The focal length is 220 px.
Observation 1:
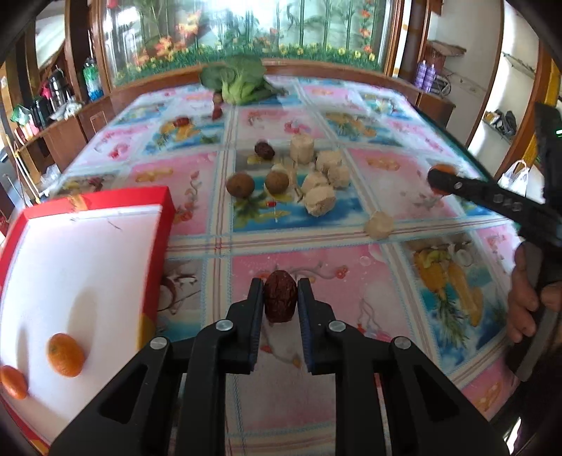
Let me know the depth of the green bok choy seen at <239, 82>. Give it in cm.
32.5
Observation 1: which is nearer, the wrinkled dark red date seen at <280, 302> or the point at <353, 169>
wrinkled dark red date seen at <280, 302>
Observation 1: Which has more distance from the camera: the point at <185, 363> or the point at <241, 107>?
point at <241, 107>
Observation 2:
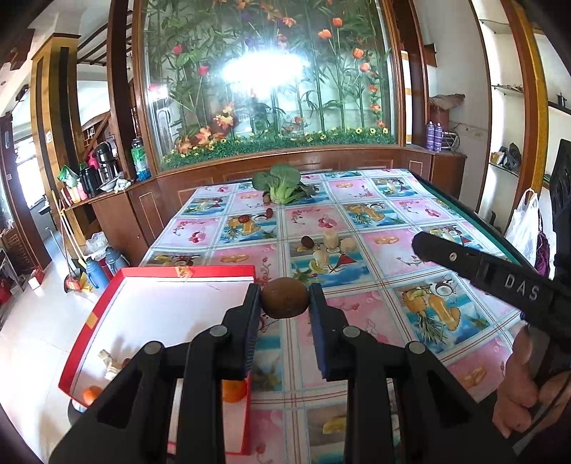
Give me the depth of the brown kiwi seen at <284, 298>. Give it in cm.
10.6
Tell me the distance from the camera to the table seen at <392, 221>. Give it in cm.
45.0
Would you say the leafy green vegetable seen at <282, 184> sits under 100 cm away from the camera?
yes
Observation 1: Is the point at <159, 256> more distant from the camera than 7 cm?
yes
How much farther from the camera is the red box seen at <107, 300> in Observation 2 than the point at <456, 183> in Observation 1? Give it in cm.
13.6
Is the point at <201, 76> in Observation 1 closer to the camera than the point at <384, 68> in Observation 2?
yes
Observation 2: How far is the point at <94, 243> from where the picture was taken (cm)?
135.5
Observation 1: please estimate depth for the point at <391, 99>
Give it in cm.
45.3
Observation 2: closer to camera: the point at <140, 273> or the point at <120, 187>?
point at <140, 273>
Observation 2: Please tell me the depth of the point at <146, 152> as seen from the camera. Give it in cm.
122.4
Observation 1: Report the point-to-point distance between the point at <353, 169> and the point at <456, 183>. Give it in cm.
12.7
